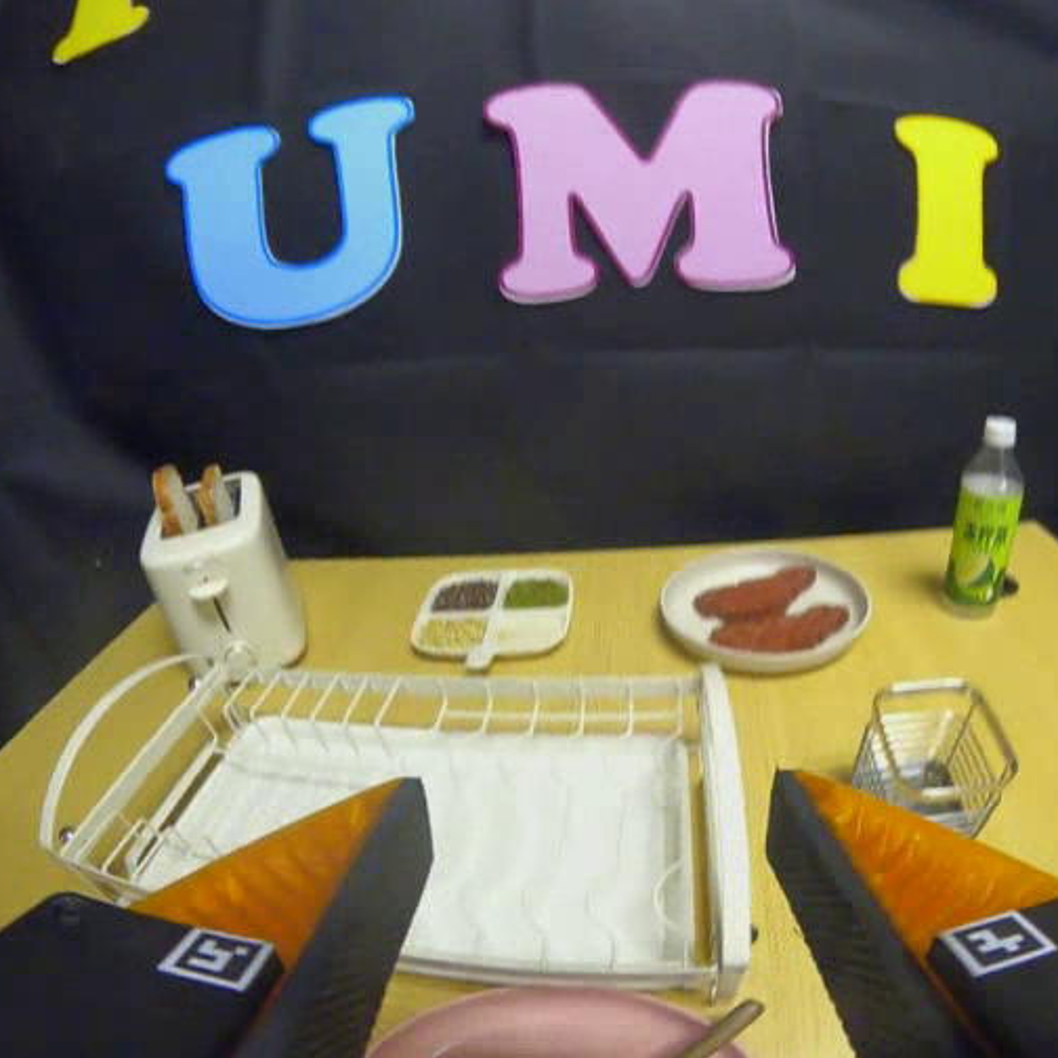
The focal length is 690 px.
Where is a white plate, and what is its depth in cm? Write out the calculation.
Pixel: (737, 563)
Endpoints: (660, 610), (870, 610)
Apparent span = 870 - 660 = 210 px
Physical span: about 20.0 cm
Depth = focal length * physical span / apparent span = 690 * 20.0 / 210 = 65.7 cm
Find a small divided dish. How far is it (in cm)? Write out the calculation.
Pixel: (485, 616)
Endpoints: (416, 619), (572, 619)
Apparent span = 572 - 416 = 156 px
Physical span: about 15.6 cm
Depth = focal length * physical span / apparent span = 690 * 15.6 / 156 = 69.0 cm
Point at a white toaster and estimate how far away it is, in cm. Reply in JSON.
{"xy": [223, 595], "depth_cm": 53.0}
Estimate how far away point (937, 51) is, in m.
0.629
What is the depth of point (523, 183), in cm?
68.4
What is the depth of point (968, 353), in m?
0.804
